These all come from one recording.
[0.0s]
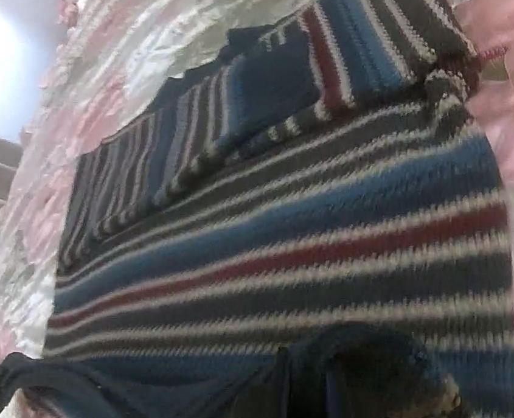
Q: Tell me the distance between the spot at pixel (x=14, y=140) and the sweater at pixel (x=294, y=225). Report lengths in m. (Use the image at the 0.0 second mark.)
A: about 1.54 m
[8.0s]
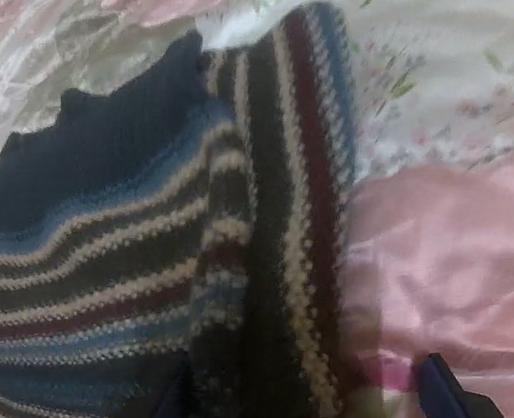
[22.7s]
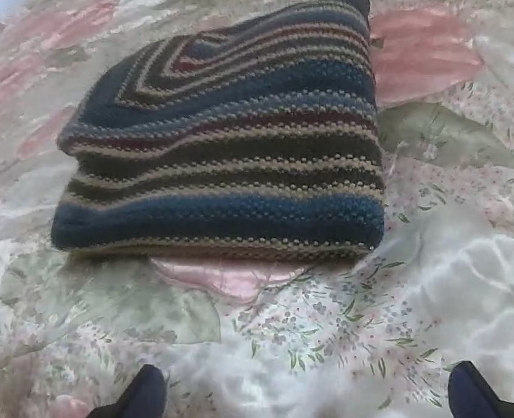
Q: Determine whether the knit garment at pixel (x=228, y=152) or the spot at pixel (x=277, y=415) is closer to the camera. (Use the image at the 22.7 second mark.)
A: the spot at pixel (x=277, y=415)
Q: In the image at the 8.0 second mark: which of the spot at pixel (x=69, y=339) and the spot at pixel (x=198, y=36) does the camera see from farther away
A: the spot at pixel (x=198, y=36)
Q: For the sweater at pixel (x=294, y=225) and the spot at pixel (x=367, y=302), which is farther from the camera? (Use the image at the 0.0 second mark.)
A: the sweater at pixel (x=294, y=225)
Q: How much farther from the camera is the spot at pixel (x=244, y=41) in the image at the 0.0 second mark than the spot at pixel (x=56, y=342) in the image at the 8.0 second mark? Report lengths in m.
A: 0.22 m
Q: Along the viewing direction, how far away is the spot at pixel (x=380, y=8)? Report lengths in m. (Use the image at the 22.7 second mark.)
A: about 0.39 m
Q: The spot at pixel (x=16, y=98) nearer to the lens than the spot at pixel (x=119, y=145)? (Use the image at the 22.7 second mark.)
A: no
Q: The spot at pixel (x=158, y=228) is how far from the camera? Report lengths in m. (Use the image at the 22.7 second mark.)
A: about 0.25 m
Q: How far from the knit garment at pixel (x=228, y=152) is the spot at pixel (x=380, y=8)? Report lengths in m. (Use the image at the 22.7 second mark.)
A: about 0.30 m
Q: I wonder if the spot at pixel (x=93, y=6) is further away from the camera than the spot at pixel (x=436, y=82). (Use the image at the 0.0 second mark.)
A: yes
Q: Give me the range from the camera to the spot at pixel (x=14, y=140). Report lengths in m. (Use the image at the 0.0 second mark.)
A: about 1.32 m
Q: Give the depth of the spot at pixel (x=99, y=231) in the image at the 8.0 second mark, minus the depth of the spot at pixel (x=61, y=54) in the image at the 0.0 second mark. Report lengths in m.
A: -0.86 m
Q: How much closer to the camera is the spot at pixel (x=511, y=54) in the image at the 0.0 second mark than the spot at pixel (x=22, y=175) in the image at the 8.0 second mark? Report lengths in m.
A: 0.10 m
